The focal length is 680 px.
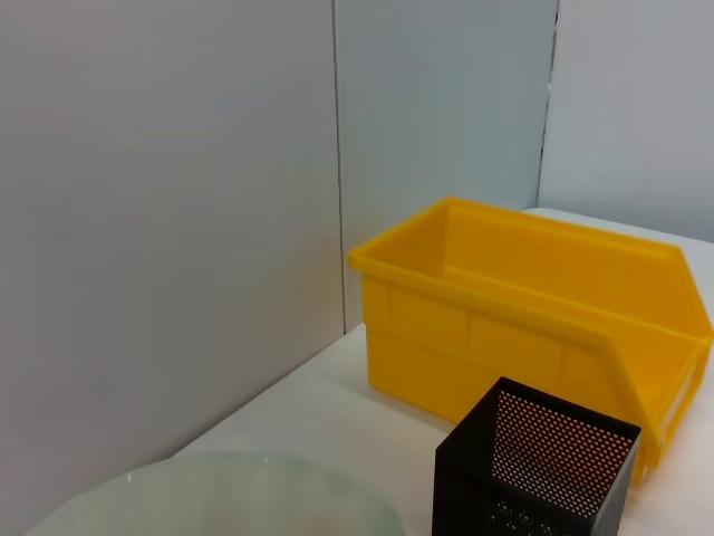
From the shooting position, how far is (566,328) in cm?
39.1

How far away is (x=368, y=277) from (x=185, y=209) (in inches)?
5.21

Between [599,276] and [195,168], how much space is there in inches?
11.77

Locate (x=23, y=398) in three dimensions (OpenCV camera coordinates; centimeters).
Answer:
(-17.6, 6.9, 37.2)

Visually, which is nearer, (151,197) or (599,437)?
(599,437)

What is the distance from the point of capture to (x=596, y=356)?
0.39 meters

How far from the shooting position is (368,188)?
57.7cm

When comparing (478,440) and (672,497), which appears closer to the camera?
(478,440)

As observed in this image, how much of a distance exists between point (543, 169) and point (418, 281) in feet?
1.62

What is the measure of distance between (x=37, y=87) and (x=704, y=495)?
447mm

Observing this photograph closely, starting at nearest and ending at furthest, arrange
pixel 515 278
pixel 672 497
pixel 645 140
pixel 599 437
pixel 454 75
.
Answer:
pixel 599 437 < pixel 672 497 < pixel 515 278 < pixel 454 75 < pixel 645 140

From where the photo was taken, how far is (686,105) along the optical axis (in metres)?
0.78

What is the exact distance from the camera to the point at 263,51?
1.463 feet

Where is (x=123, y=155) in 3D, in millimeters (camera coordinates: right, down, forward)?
(-126, -65, 382)

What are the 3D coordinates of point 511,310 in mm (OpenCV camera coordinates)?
(97, 24, 409)

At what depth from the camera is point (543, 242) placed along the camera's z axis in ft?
1.71

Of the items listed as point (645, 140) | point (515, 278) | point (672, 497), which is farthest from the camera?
point (645, 140)

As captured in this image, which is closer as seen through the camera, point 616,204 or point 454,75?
point 454,75

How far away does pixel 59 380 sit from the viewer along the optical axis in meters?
0.39

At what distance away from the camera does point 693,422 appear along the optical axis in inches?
19.28

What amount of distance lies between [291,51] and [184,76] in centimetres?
9.4

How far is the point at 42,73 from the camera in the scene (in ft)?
1.10

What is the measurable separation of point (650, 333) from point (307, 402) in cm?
25.6
